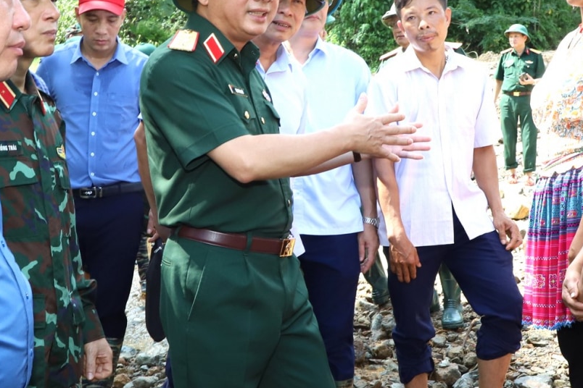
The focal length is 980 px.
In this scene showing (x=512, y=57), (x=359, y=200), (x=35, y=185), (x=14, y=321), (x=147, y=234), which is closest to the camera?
(x=14, y=321)

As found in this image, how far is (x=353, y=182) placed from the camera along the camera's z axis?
185 inches

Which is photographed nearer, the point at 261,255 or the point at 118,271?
the point at 261,255

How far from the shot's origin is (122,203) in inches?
215

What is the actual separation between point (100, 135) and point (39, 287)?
246cm

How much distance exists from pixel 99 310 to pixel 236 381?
2309 millimetres

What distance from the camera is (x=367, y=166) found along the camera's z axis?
4.85 m

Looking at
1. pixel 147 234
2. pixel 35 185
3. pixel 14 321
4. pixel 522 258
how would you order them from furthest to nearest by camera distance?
pixel 522 258
pixel 147 234
pixel 35 185
pixel 14 321

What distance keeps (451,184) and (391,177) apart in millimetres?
312

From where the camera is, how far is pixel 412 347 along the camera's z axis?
4.69m

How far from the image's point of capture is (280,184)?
11.3 feet

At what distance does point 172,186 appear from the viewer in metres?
3.38

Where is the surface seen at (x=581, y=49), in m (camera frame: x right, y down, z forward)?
(1.22, -0.61, 4.13)

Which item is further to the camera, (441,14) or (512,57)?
(512,57)

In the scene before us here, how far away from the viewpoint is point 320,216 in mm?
4583

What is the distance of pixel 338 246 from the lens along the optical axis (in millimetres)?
4624

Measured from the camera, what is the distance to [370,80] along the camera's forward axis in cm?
518

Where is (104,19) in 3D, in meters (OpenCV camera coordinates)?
(-1.07, -1.00, 5.55)

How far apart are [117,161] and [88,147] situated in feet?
0.60

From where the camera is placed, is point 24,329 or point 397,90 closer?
point 24,329

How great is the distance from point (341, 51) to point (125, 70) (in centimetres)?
139

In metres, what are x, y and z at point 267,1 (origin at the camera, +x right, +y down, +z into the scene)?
(-0.09, -0.69, 3.51)

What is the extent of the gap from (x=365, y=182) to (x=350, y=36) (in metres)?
17.4
